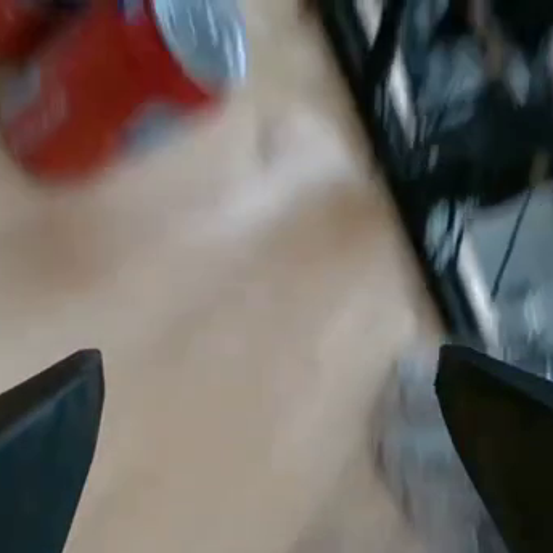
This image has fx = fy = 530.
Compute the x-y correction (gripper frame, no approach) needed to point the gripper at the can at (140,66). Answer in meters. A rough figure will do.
0.04 meters to the left; 0.07 meters up.
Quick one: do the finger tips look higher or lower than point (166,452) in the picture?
Higher.
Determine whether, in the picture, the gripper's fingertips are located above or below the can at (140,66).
Below.
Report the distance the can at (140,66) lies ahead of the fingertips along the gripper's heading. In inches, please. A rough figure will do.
5 inches.
